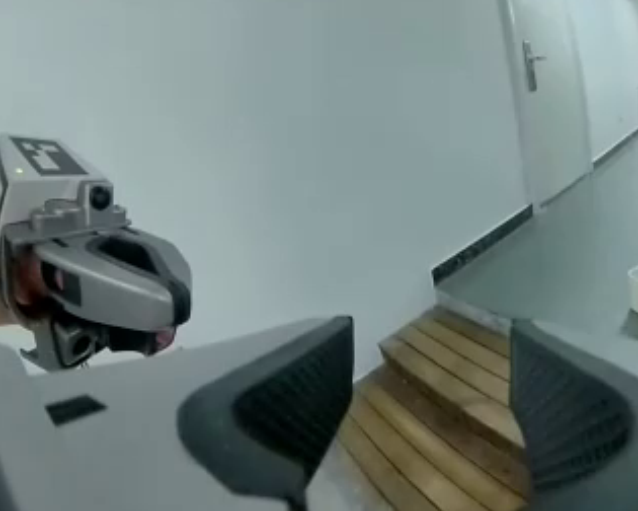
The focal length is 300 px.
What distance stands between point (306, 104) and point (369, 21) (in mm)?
444

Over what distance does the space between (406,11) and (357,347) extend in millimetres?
1471

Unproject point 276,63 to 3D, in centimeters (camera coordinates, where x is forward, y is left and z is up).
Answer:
(91.8, 18.0, 61.5)

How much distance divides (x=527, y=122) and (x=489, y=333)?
1.307 meters

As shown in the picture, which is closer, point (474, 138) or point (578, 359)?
point (578, 359)

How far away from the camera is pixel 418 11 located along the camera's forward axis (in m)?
1.001

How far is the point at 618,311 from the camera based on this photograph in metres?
0.745

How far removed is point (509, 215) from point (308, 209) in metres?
1.206

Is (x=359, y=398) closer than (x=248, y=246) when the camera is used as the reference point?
No

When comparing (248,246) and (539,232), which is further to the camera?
(539,232)

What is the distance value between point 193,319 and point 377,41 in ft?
3.954

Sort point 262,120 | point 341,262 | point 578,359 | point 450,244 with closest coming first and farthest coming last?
point 578,359, point 262,120, point 341,262, point 450,244

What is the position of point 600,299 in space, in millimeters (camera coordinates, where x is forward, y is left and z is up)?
(833, -1004, -237)

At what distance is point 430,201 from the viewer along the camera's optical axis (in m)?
1.282

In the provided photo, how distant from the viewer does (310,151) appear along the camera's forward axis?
1.045m

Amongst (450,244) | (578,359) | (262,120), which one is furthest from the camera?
(450,244)

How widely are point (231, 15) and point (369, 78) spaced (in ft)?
1.790

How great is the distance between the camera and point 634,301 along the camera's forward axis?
0.678 m

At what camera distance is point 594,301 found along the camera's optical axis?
84.5 centimetres

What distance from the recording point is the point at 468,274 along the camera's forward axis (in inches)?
54.27

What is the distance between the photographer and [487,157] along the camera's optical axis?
135.3 centimetres

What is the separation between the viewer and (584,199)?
1.532 metres

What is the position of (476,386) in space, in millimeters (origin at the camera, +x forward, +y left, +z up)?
(941, -493, -473)
